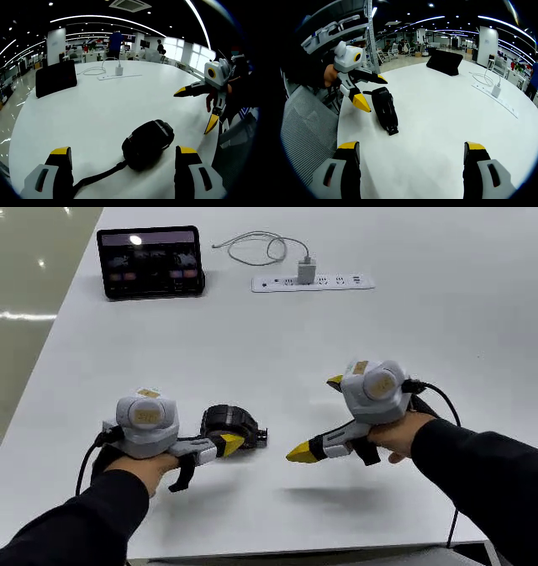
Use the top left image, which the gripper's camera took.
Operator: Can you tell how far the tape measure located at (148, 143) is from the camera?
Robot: approx. 11 cm
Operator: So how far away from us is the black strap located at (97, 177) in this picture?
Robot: approx. 11 cm
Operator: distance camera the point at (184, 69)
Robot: approx. 371 cm
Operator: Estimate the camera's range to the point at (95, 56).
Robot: approx. 267 cm
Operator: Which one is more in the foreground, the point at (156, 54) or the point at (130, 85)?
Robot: the point at (130, 85)
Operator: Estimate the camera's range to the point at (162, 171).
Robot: approx. 13 cm
